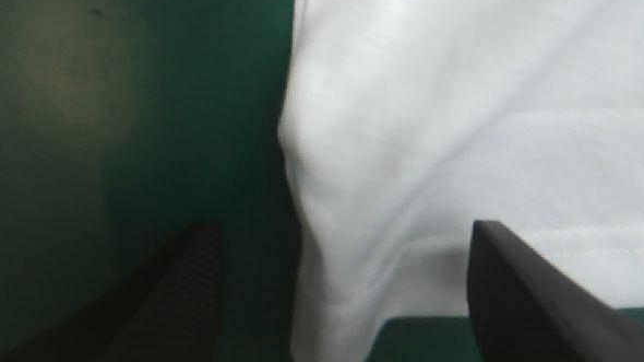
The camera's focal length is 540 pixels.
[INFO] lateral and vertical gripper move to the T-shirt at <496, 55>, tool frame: 3.1 cm right; 4.3 cm up
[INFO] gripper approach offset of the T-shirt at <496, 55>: 1.4 cm
